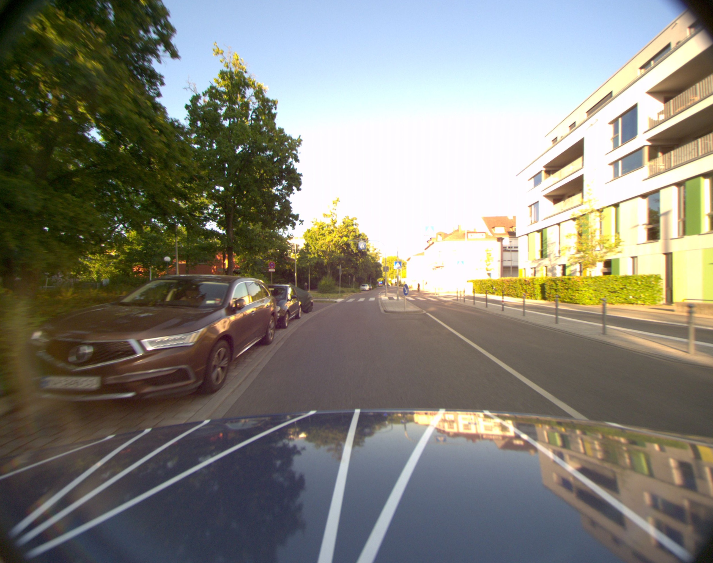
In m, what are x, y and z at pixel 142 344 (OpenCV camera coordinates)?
(-2.39, 0.66, 2.78)

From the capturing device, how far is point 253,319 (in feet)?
16.7

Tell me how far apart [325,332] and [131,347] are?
6003 millimetres

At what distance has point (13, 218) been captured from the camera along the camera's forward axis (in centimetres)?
428

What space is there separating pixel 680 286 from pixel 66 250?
85.3 feet

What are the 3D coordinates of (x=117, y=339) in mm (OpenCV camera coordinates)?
(-2696, 621, 2804)

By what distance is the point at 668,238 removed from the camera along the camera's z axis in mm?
13937

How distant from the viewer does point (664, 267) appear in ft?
47.1

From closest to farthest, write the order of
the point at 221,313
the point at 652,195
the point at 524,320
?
the point at 221,313, the point at 524,320, the point at 652,195

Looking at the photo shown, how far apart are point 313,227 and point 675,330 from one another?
38.7 meters

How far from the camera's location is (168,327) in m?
3.28

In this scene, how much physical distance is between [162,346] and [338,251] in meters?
35.1

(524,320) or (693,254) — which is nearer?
(524,320)

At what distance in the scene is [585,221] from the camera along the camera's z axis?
16.5m

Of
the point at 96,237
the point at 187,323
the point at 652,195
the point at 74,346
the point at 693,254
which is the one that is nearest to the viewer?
the point at 74,346

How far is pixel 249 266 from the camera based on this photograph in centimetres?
3855

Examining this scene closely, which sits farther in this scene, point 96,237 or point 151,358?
point 96,237

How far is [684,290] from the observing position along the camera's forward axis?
1321 cm

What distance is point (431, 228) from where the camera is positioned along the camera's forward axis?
1978 centimetres

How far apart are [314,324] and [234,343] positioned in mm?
6077

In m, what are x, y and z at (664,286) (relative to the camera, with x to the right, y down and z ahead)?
(17.57, 0.14, 14.35)

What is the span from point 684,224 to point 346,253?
34.9 metres

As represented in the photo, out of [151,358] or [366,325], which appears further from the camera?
[366,325]
